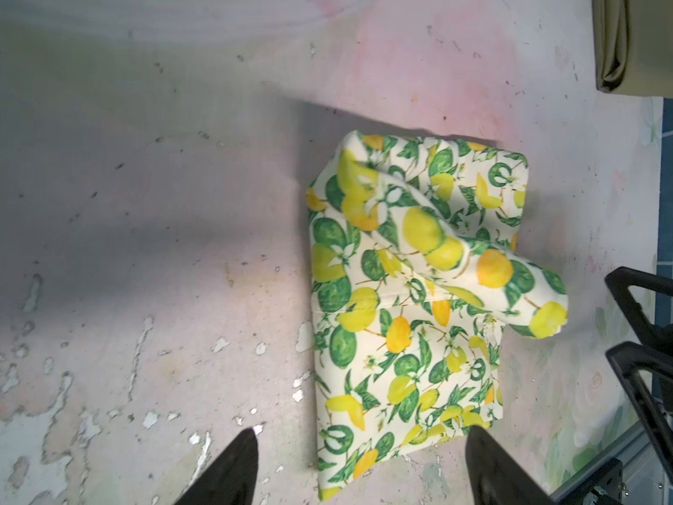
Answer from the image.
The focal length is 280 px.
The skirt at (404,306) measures 150 mm across.
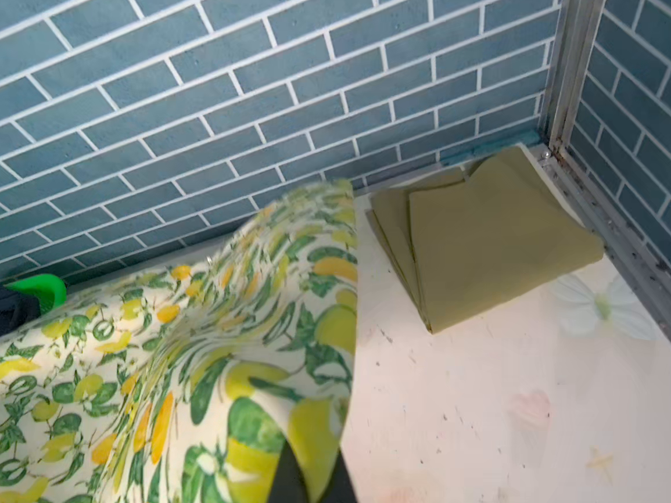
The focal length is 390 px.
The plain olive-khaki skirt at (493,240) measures 231 mm across.
